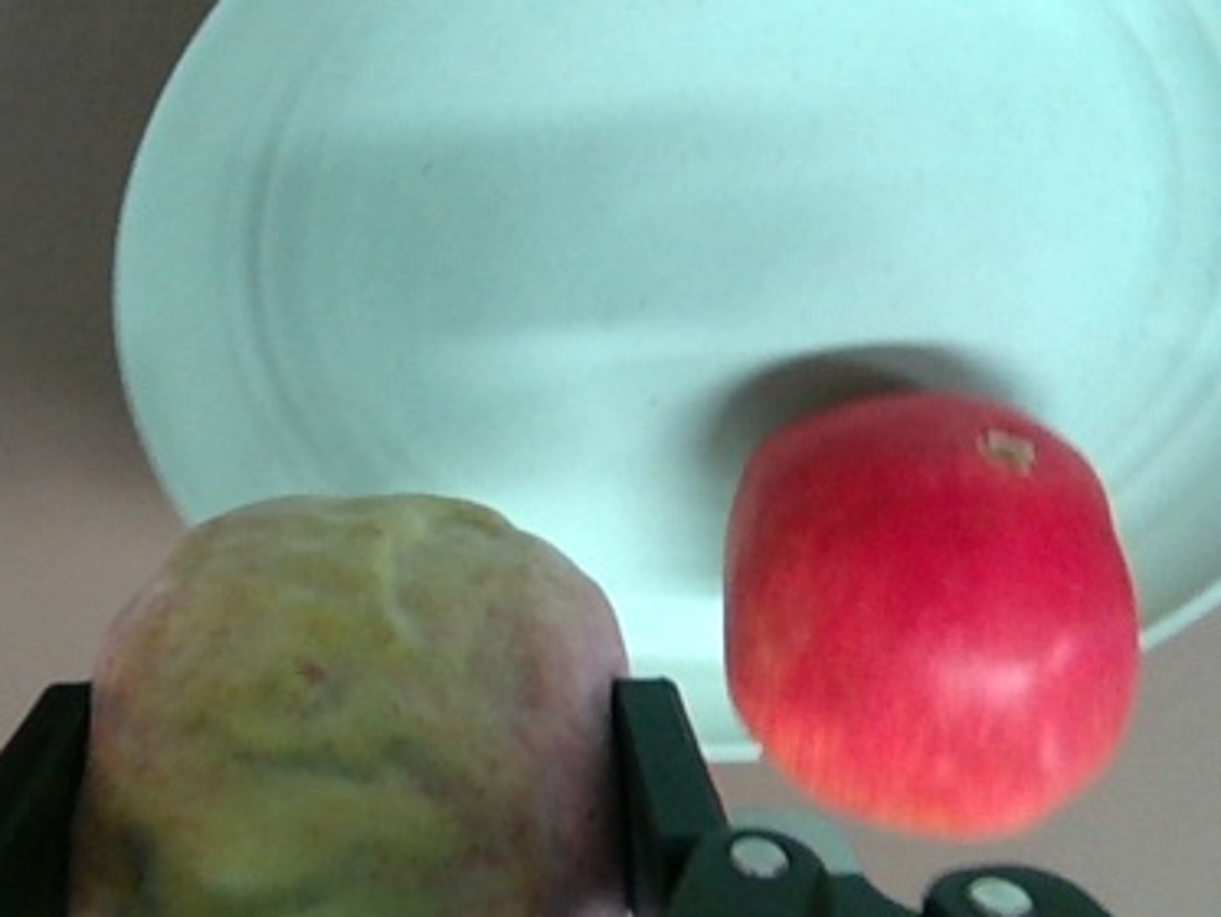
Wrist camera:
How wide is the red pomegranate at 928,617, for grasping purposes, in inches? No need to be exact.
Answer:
3 inches
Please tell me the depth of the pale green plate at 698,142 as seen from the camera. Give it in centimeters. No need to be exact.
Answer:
22 centimeters
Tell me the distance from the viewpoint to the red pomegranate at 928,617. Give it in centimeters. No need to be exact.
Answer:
20 centimeters
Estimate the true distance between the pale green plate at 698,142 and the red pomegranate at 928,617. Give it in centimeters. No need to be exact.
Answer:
9 centimeters
